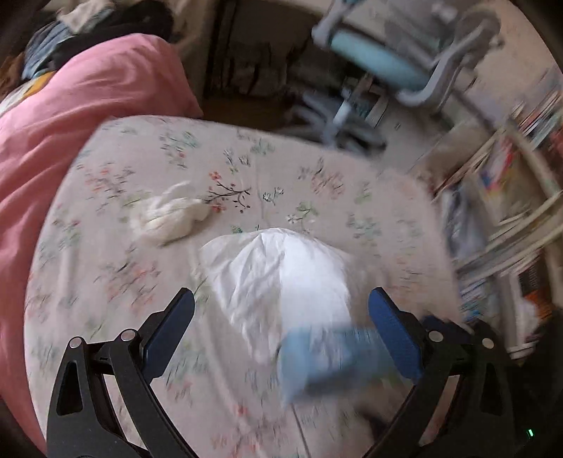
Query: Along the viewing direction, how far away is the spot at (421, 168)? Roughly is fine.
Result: About 64 centimeters.
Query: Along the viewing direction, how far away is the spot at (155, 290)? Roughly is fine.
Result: About 13 centimeters.
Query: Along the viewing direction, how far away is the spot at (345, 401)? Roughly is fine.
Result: About 13 centimeters.
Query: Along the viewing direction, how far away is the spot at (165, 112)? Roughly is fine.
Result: About 30 centimeters.
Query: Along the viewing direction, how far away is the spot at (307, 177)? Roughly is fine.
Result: About 22 centimeters.
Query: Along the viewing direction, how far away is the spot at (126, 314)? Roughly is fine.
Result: About 12 centimeters.
